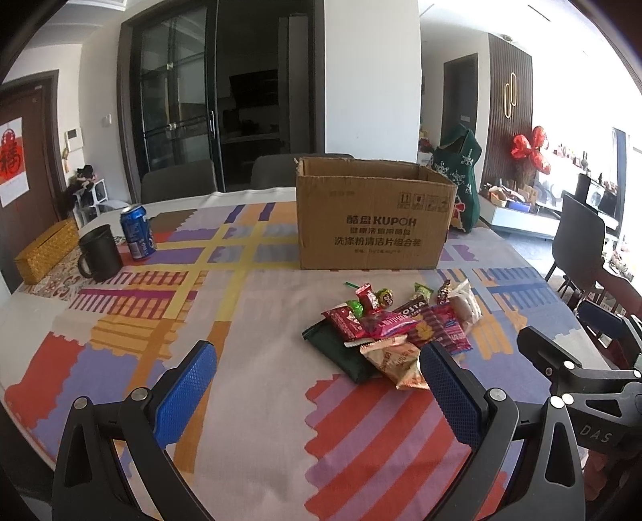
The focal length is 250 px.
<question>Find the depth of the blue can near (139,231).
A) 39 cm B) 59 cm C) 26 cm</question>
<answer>A</answer>
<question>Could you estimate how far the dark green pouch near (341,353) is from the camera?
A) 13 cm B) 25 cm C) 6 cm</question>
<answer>B</answer>
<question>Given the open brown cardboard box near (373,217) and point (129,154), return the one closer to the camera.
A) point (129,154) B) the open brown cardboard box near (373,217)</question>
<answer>B</answer>
